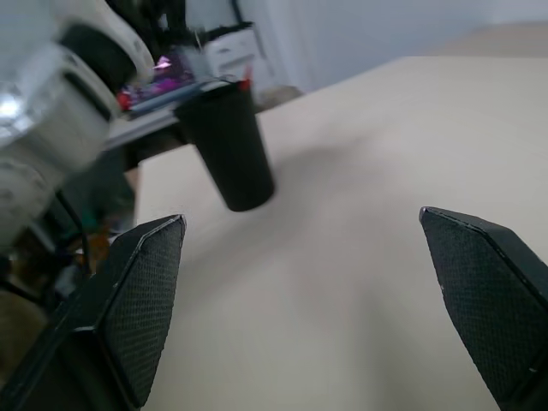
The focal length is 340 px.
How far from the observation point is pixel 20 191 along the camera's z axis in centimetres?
20.7

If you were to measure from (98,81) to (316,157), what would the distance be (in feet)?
0.807

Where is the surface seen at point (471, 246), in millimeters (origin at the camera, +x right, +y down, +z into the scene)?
(46, 9, 77)

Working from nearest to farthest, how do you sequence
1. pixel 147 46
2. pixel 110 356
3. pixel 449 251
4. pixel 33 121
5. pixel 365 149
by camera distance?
pixel 110 356 < pixel 449 251 < pixel 33 121 < pixel 147 46 < pixel 365 149

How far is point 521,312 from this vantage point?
0.202 feet

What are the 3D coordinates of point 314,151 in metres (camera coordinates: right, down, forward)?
(0.057, -0.066, 0.420)

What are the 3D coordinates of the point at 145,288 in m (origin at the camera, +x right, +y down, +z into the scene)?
(-0.026, 0.017, 0.070)

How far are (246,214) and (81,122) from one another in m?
0.172

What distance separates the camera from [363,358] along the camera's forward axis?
0.164m

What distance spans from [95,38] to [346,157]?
0.263 meters

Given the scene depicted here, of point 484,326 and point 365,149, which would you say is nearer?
point 484,326

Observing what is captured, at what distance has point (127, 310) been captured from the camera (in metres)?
0.063

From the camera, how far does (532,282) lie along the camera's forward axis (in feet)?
0.198

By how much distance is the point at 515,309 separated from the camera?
6.3 cm

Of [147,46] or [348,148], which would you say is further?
[348,148]

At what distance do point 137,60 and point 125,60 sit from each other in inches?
0.41

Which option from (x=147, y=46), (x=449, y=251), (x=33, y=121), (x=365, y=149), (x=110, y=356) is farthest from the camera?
(x=365, y=149)

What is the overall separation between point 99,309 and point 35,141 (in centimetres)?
19.8

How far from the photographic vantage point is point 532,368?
6.0 centimetres

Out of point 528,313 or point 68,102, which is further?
point 68,102

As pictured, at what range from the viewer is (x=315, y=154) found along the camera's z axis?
41.4 centimetres

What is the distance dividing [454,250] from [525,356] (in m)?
0.028

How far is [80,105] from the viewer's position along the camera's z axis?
226 millimetres
